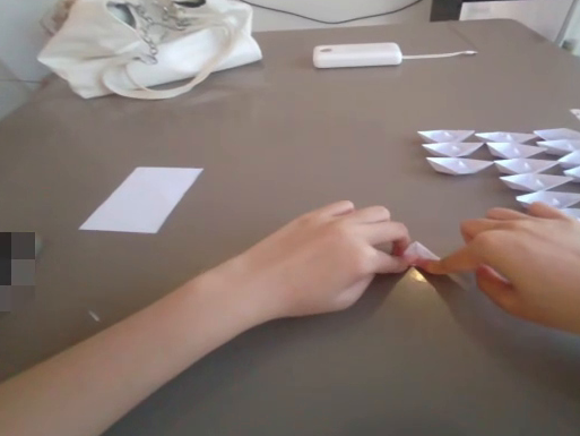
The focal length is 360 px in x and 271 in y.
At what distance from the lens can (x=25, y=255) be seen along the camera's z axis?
0.38m

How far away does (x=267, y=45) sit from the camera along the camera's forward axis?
64.1 centimetres

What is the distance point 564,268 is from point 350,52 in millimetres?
538

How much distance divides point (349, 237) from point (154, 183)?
0.825ft

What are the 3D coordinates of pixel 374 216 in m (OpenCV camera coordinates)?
(0.060, -0.001, 0.253)

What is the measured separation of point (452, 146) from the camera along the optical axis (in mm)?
353

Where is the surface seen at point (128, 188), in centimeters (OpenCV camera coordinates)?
(-16.0, -4.4, 40.4)

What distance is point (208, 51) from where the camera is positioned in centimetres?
54.9

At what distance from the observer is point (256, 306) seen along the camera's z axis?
0.752ft

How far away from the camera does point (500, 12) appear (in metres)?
1.55

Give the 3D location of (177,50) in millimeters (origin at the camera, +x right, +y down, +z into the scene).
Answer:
(-179, -349, 551)

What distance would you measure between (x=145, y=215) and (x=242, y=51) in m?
0.40

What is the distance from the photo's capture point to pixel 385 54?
522 millimetres

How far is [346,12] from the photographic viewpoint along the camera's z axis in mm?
1084

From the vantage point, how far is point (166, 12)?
1.682ft
